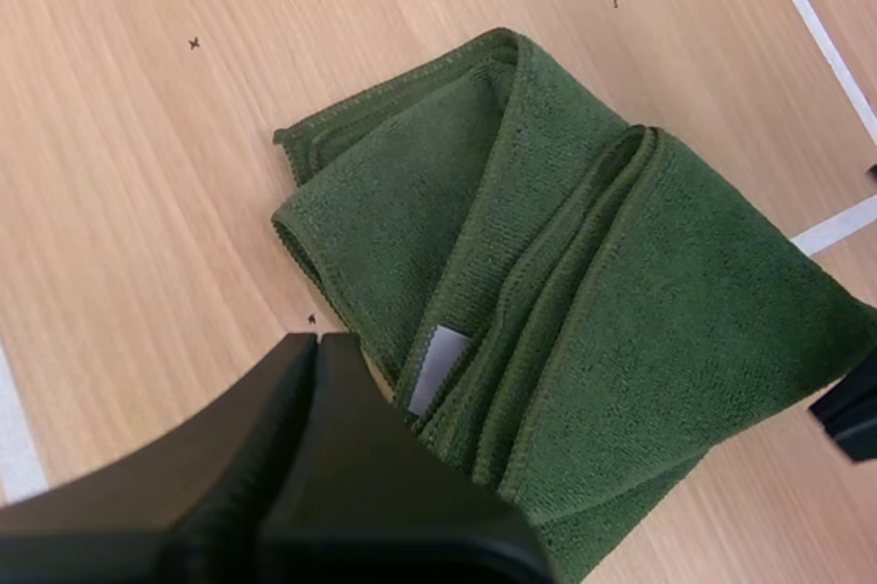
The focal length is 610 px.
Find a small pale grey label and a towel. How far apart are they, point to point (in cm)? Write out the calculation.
Small pale grey label: pixel (437, 370), depth ≈ 22.0 cm
Towel: pixel (609, 301), depth ≈ 22.2 cm
Difference across the image ≈ 6.8 cm
Depth difference = 22.2 - 22.0 = 0.2 cm
Straight-line distance = √(difference across the image² + depth difference²) = √(6.8² + 0.2²) = 6.8 cm
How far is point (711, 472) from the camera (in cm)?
26.2
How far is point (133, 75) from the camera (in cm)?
23.8
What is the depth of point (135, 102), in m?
0.24
